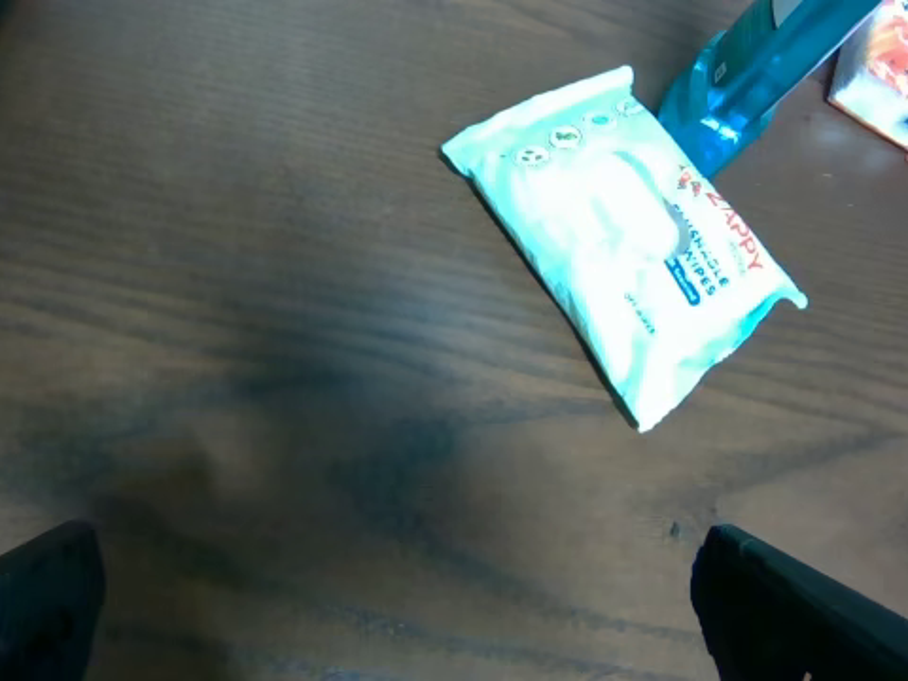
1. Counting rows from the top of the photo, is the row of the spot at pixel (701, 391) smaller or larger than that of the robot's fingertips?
The row number is smaller for the spot at pixel (701, 391).
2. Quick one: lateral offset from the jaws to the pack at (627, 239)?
That's 8.2 centimetres to the right.
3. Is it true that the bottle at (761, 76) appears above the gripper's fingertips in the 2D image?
Yes.
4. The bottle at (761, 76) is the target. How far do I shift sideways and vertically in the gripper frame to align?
The gripper should go 13.8 centimetres to the right and 6.1 centimetres up.
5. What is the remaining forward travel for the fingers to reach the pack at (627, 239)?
Roughly 13.7 centimetres.
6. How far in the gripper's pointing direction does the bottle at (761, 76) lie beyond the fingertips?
Approx. 17.9 centimetres.
